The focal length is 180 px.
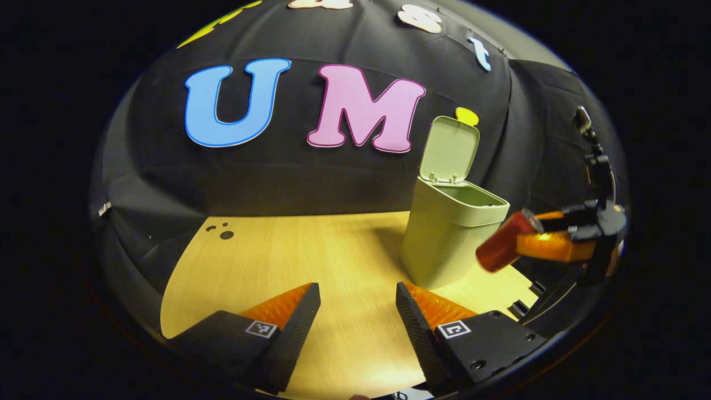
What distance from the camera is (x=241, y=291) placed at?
326mm

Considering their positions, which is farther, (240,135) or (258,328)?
(240,135)

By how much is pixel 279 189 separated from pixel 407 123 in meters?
0.49

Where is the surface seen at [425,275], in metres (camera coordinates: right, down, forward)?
(0.180, 0.216, 0.399)

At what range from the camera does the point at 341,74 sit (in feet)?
1.27

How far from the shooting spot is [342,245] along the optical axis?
571 mm

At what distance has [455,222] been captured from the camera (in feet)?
1.03

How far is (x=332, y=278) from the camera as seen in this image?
432mm

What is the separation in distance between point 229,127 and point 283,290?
1.678 ft

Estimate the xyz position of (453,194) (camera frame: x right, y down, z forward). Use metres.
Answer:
(0.296, -0.021, 0.489)

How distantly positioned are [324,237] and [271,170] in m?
0.31

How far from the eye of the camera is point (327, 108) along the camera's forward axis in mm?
449

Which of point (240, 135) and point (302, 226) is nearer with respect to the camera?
point (240, 135)

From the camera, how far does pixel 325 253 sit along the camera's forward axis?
525 millimetres

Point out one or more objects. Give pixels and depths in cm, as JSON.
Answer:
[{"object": "tabletop", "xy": [331, 251], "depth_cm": 53.6}]

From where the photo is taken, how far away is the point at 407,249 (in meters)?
0.50

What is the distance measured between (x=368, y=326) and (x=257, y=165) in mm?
588
